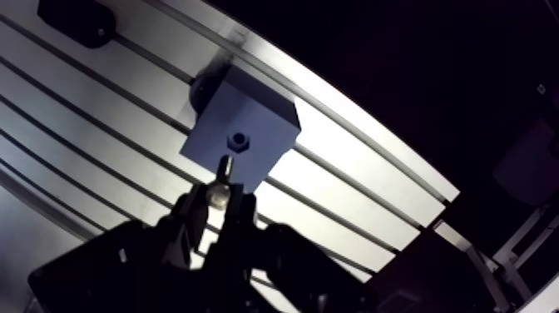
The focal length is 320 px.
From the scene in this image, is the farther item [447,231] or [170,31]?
[447,231]

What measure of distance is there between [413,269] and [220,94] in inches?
78.52

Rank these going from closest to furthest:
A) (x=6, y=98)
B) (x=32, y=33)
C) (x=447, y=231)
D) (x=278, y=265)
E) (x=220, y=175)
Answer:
(x=278, y=265), (x=220, y=175), (x=32, y=33), (x=6, y=98), (x=447, y=231)

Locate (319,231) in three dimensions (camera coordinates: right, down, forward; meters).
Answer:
(0.055, 0.084, 0.396)

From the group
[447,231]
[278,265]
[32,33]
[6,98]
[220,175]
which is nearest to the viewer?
[278,265]

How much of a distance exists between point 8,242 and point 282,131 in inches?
20.37

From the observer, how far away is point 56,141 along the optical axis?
0.327m

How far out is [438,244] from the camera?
68.60 inches

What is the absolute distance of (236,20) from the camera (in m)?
0.279

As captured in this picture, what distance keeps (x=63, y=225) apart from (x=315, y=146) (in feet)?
1.200

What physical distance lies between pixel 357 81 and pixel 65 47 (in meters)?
0.839

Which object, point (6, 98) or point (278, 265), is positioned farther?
point (6, 98)

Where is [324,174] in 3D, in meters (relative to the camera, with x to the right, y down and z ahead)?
(0.054, 0.010, 0.354)

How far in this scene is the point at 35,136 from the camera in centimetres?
32.1

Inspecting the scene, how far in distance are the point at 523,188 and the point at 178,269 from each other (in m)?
1.263

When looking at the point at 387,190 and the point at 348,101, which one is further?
the point at 387,190

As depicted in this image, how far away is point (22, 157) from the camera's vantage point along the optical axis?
33.5 centimetres

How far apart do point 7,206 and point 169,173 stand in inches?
11.78

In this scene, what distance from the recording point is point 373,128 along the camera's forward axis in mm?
329

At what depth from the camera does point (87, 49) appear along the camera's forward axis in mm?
278

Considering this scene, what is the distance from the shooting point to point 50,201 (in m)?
0.371

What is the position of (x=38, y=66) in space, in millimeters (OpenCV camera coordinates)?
(-275, -114, 280)

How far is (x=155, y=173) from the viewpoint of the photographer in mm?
351
